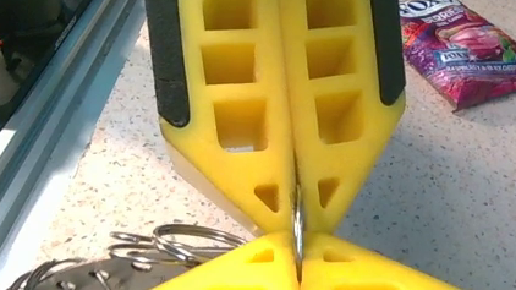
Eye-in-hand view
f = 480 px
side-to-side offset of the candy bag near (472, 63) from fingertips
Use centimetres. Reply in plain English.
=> About 15.5 cm right, I think.
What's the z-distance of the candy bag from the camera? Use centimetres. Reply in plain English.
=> It's roughly 42.4 cm from the lens.
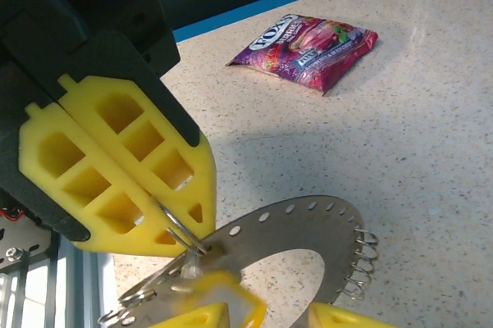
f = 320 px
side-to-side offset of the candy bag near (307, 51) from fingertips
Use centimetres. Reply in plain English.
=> About 5.1 cm right, I think.
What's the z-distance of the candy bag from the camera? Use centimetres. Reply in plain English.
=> It's roughly 40.1 cm from the lens.
